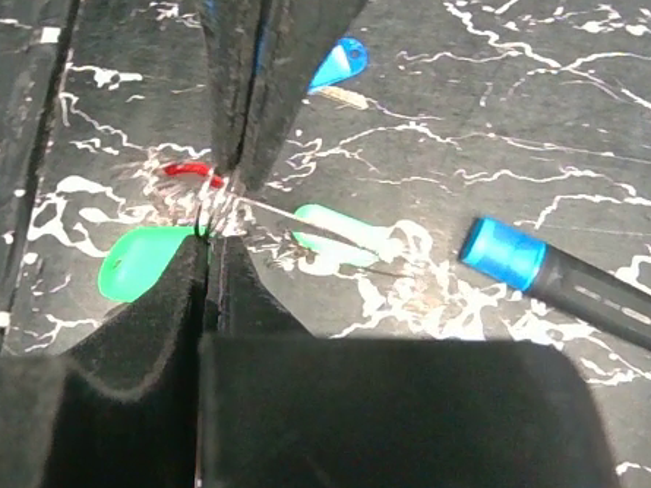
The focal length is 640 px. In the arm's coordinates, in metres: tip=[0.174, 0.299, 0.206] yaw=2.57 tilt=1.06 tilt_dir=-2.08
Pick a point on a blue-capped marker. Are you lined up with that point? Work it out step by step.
Blue-capped marker: pixel (517, 259)
Where the gripper would land if lowered straight down: (262, 274)
Offset right in the picture ≈ 0.125 m
Offset up in the picture ≈ 0.005 m
Picture right, in the arm's axes = (cos(yaw), sin(yaw)) = (cos(2.57), sin(2.57)) = (-0.841, 0.541)
Picture up, in the arm's axes = (-sin(yaw), cos(yaw)) = (-0.541, -0.841)
Move = offset right * picture right + offset up * picture up = 0.125 * (-0.841, 0.541) + 0.005 * (-0.541, -0.841) = (-0.108, 0.063) m
Goal = tip + move = (0.174, 0.299) + (-0.108, 0.063) = (0.066, 0.362) m
Length of the move = sqrt((-0.108)^2 + 0.063^2) = 0.125 m
Lined up (within 0.02 m)? 0.125 >= 0.02, so no
